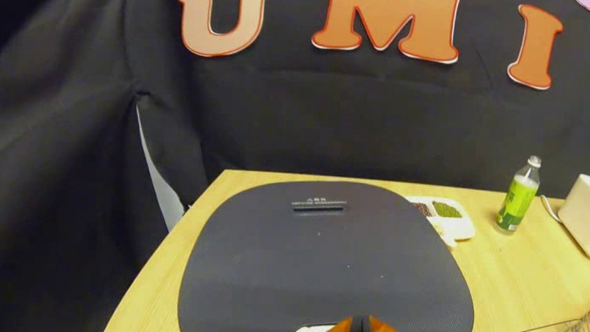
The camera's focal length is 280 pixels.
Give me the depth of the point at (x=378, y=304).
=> 145 millimeters.
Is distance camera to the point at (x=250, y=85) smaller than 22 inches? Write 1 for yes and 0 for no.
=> 0
